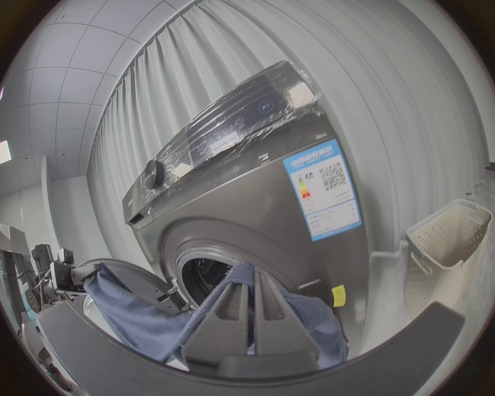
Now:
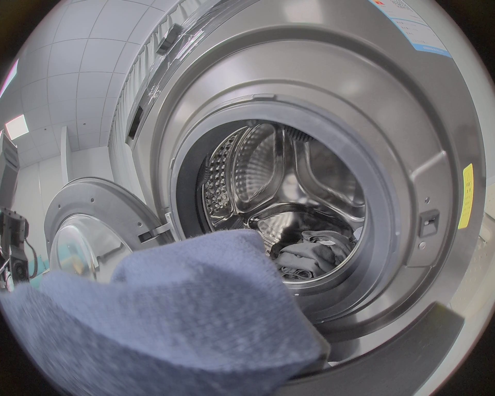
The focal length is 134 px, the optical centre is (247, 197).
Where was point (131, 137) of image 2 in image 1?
[132, 223]
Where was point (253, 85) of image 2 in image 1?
[221, 243]
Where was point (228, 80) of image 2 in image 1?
[207, 234]
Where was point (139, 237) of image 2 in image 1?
[158, 298]
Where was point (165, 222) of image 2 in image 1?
[172, 285]
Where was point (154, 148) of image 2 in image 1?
[158, 243]
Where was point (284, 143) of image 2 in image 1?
hidden
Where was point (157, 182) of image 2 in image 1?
[163, 261]
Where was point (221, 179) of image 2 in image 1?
hidden
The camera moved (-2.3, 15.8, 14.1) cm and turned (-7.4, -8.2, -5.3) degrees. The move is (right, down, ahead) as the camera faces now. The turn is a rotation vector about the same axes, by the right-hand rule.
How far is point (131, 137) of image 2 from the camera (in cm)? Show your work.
In image 1: (132, 223)
Lens distortion: too large to triangulate
Depth ≈ 26.3 cm
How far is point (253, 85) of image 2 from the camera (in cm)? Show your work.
In image 1: (221, 243)
Lens distortion: too large to triangulate
Depth ≈ 10.7 cm
